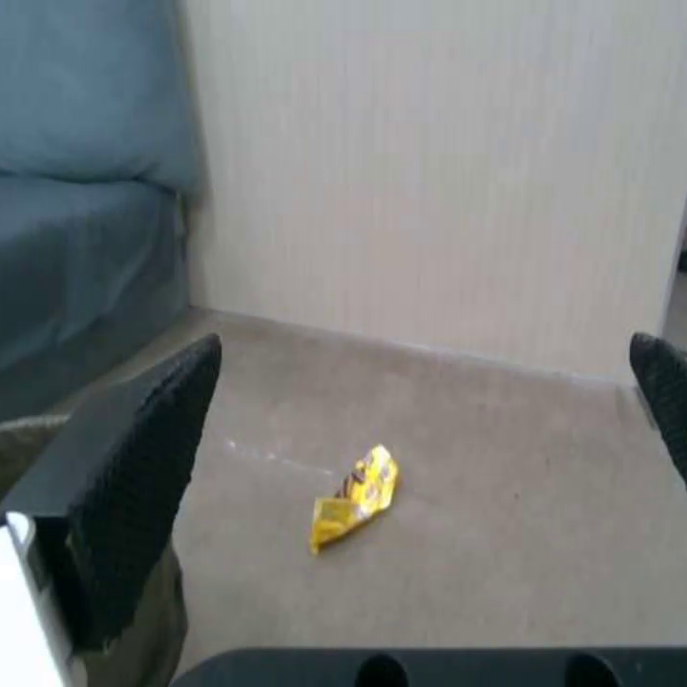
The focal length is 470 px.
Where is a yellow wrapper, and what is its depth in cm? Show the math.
Position in the image: (365, 492)
Edges: (311, 536), (397, 464)
Span in the image = sqrt((397 - 311)^2 + (536 - 464)^2) = 112 px
Actual span: about 18.9 cm
Depth = focal length * actual span / span in the image = 470 * 18.9 / 112 = 79.3 cm
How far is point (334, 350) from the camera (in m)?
1.207
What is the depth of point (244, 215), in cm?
124.0
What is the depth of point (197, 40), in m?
1.119
